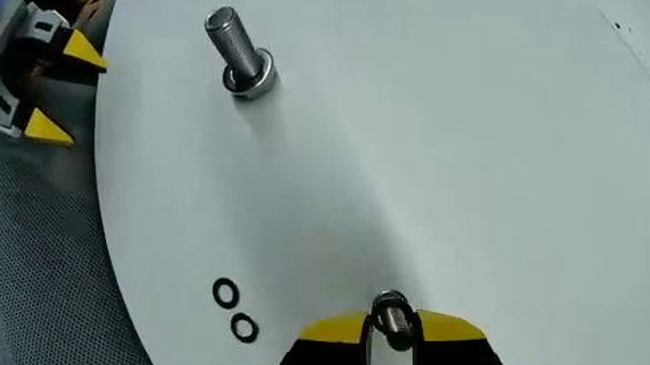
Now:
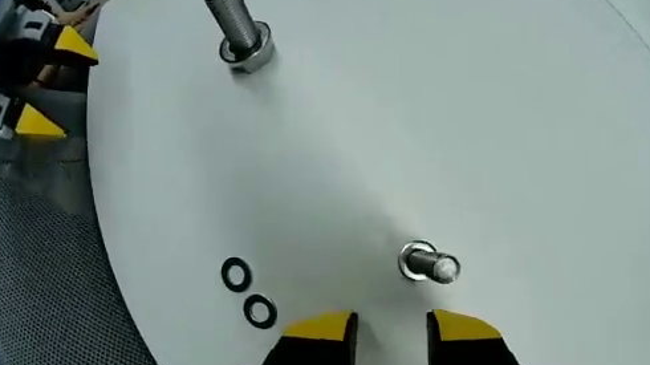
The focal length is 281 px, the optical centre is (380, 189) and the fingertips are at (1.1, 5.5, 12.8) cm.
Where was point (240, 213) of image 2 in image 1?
[234, 237]
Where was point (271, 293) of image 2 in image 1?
[258, 311]
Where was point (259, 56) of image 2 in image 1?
[261, 86]
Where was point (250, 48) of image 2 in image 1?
[252, 77]
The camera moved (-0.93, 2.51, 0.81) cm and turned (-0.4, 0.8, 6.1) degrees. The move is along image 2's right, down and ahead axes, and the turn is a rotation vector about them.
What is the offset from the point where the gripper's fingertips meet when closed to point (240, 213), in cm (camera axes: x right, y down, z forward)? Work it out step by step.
In image 1: (234, 237)
Lens distortion: too large to triangulate
Depth: about 14.2 cm
Right of the camera: about -7.8 cm
Down from the camera: about 1.3 cm
Offset = (right, down, depth) - fingertips = (-7.8, 1.3, 14.2) - (1.1, 5.5, 12.8) = (-8.9, -4.2, 1.4) cm
Between the fingers? no
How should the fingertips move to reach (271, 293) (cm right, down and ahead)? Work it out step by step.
In image 1: (258, 311)
Lens distortion: too large to triangulate
Depth: about 13.3 cm
Right of the camera: about -5.7 cm
Down from the camera: about 5.5 cm
Offset = (right, down, depth) - fingertips = (-5.7, 5.5, 13.3) - (1.1, 5.5, 12.8) = (-6.8, 0.0, 0.5) cm
Between the fingers? no
